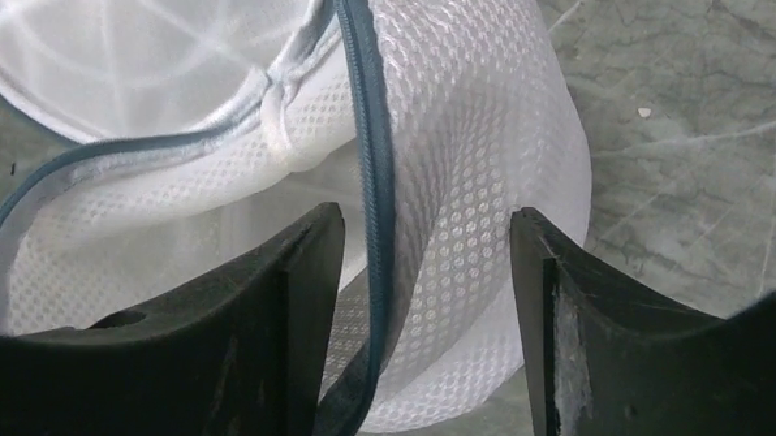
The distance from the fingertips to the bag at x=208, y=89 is 12.0 centimeters.
